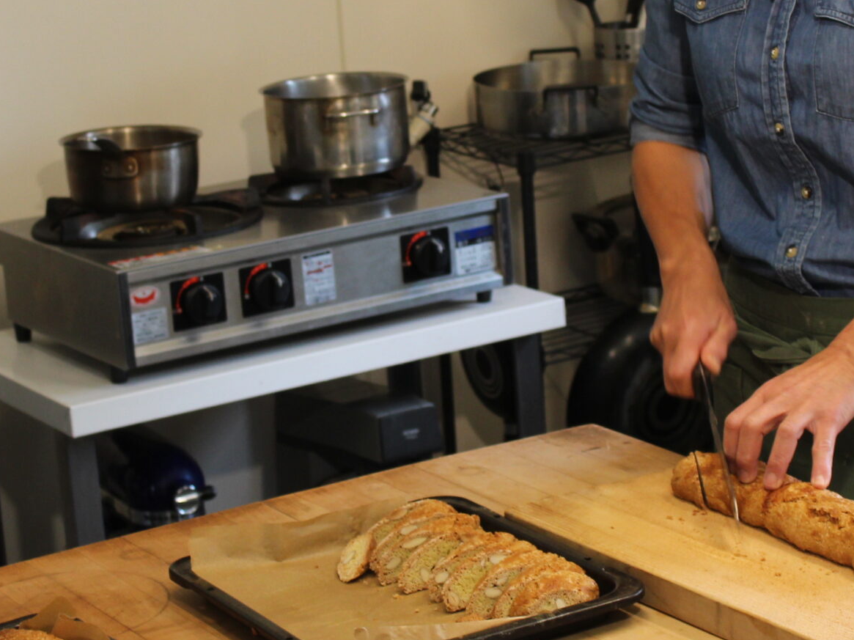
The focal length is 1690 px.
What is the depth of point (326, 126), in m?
2.818
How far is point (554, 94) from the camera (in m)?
3.193
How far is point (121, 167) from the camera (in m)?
2.633
